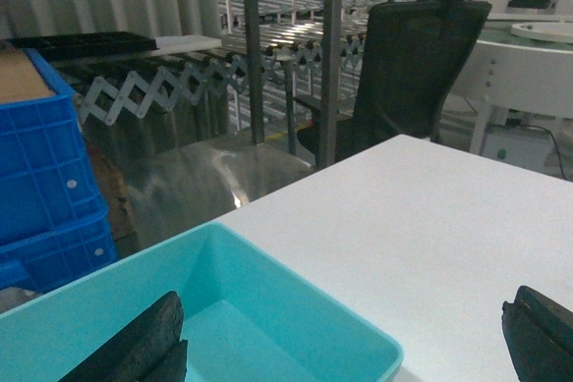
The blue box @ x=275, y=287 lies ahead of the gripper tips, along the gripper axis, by 20 centimeters.
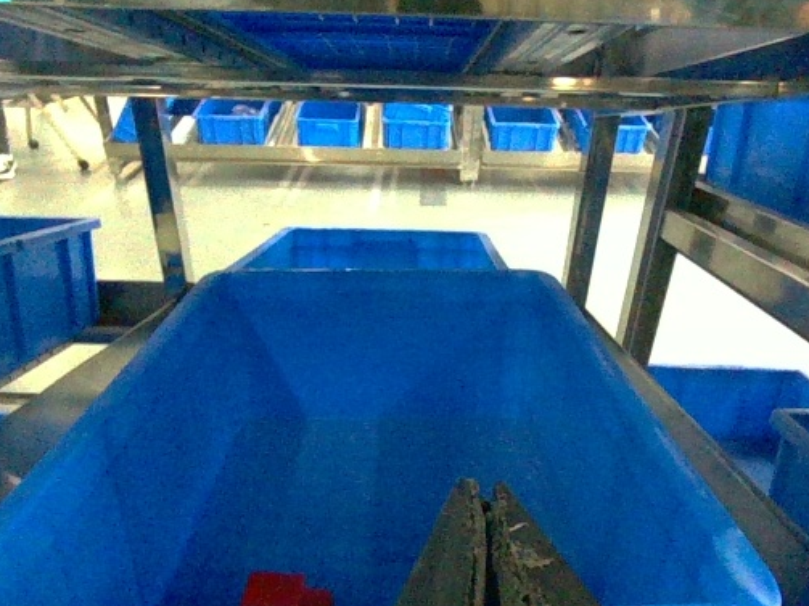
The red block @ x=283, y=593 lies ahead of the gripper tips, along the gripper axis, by 19 centimeters.
